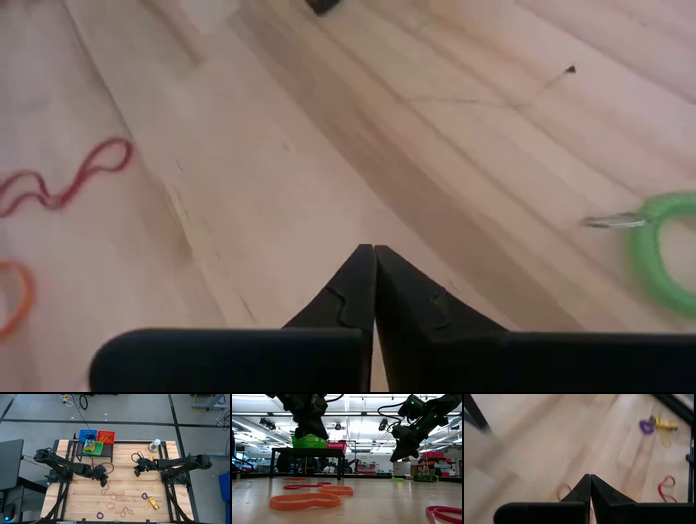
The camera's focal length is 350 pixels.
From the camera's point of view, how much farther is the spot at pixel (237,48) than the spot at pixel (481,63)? Roughly 0.065 metres.
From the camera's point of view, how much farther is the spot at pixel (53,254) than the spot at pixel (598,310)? Roughly 0.102 metres.
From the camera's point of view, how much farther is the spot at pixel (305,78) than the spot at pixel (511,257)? Roughly 0.075 metres.
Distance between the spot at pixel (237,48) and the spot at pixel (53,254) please Roughly 0.204 metres.
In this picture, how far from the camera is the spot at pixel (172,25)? Roughly 0.308 metres.
